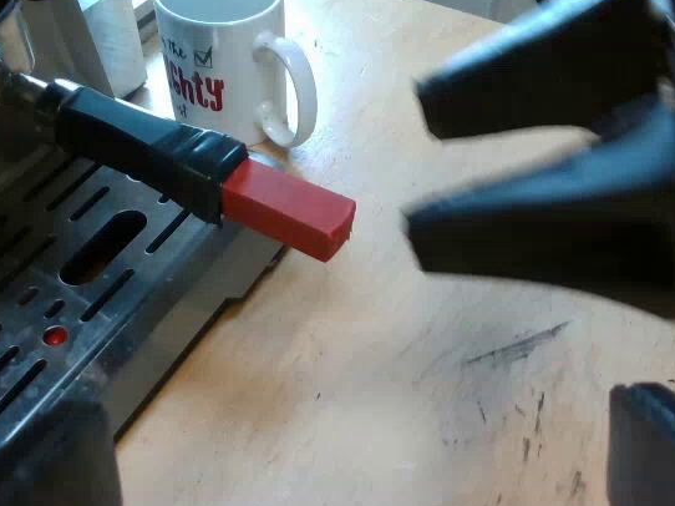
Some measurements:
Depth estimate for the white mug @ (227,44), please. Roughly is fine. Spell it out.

Eighteen inches

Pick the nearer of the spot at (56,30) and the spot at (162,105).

The spot at (56,30)

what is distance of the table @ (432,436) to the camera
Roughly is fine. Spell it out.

Fifteen inches

